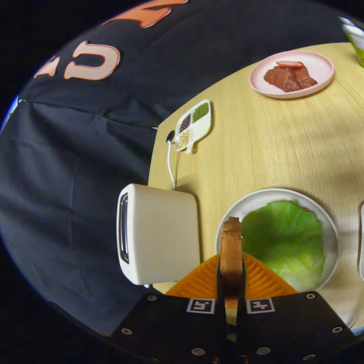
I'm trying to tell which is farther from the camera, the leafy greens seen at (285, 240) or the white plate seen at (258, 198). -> the white plate
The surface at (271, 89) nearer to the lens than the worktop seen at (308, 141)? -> no
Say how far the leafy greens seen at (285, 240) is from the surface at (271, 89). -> 34.3 cm
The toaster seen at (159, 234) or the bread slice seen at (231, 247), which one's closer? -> the bread slice
